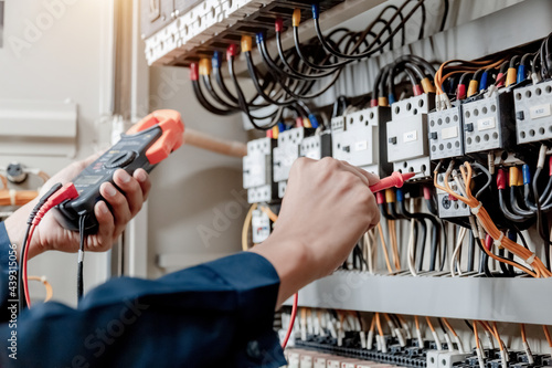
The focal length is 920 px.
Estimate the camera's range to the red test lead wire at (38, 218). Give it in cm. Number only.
90.6

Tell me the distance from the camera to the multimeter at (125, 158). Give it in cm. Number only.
103.2

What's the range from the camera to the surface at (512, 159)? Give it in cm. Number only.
91.1

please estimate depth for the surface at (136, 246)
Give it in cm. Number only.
129.4

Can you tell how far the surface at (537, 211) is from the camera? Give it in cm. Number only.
89.0

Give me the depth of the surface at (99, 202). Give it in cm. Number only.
97.7

